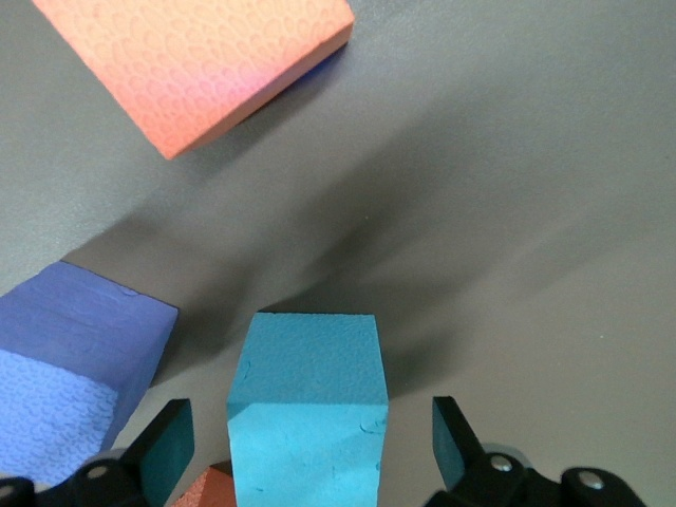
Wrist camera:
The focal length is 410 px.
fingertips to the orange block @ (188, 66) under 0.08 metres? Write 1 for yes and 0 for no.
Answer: 0
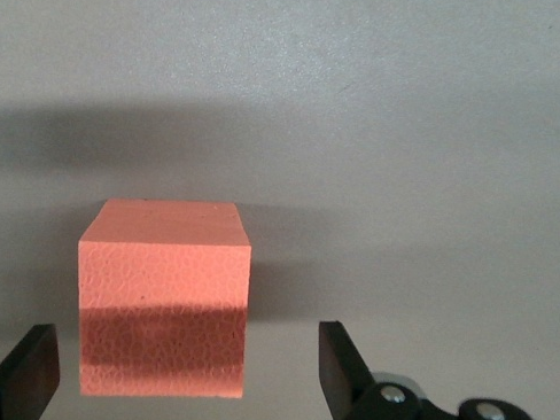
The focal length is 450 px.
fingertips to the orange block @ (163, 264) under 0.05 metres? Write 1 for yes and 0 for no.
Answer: 1
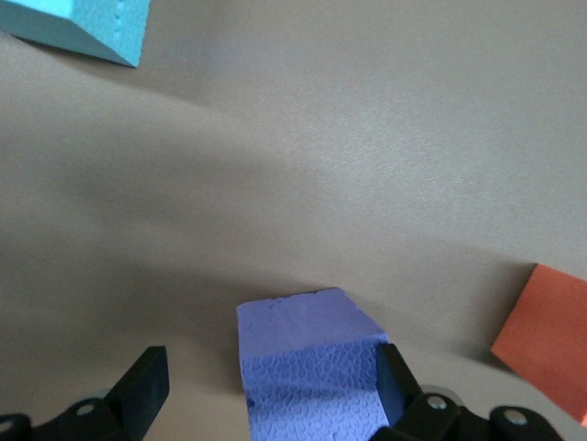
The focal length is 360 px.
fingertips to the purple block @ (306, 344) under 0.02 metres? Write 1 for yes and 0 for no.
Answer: 0
